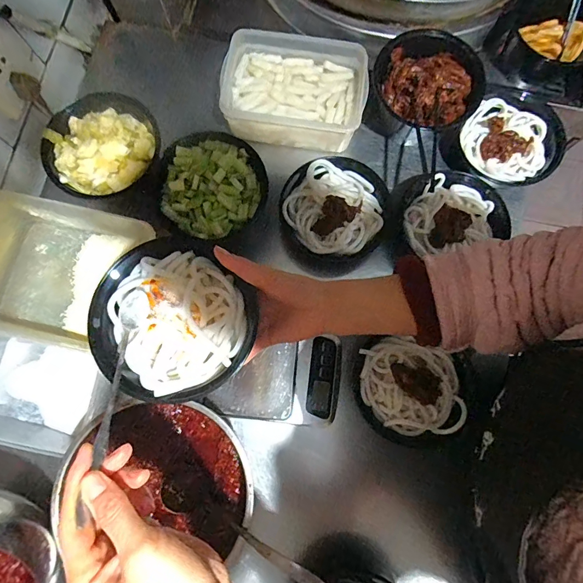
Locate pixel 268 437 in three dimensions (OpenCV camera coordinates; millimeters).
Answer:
(-35, 220, 553)

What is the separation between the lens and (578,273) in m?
0.284

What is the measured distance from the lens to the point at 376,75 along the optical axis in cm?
58.8

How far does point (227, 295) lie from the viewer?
1.273 feet

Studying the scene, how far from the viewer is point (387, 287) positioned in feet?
1.298

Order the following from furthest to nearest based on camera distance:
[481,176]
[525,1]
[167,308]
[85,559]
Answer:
[525,1] > [481,176] > [167,308] > [85,559]

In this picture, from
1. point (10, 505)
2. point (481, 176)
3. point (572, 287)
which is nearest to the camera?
point (572, 287)

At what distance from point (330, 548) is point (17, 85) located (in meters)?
0.821

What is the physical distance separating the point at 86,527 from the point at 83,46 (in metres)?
0.761

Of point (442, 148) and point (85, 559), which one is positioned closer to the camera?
point (85, 559)

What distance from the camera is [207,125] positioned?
80.0cm

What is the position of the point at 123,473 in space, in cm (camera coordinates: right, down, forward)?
(-12.4, 13.4, 27.0)

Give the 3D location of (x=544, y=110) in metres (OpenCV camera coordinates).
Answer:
(0.427, -0.305, 0.619)

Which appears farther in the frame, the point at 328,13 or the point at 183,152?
the point at 328,13

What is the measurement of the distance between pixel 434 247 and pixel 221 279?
352 millimetres

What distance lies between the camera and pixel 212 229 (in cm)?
52.1

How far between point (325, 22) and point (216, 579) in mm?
867

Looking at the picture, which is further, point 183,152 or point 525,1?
point 525,1

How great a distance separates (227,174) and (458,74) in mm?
394

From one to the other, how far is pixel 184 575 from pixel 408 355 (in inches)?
15.28

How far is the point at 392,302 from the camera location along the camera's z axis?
0.387 metres

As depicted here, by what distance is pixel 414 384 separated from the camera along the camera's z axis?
1.684ft

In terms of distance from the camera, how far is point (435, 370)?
0.518 metres
